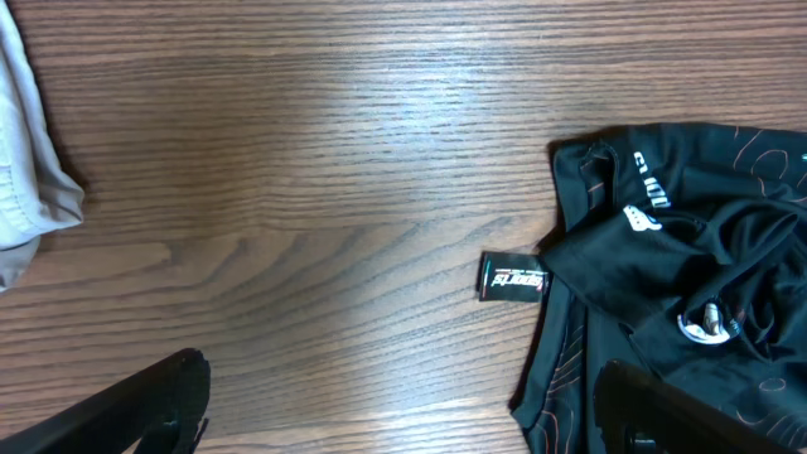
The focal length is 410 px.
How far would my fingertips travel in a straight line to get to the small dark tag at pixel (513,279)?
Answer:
16.4 cm.
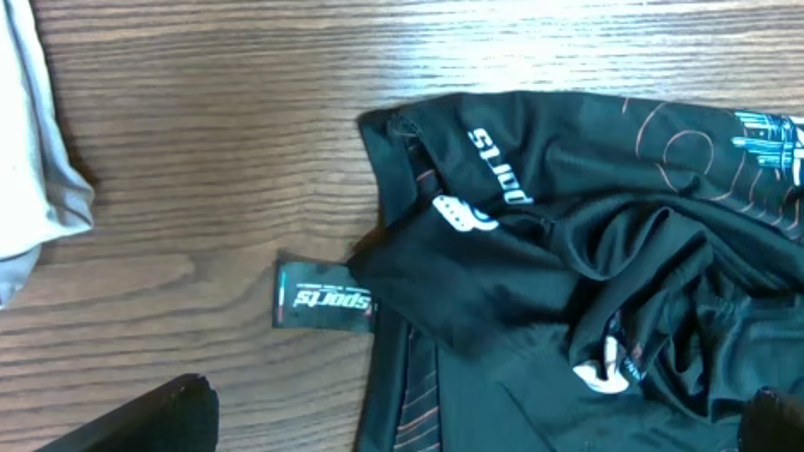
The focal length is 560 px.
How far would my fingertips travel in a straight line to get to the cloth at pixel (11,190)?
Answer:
19.0 cm.
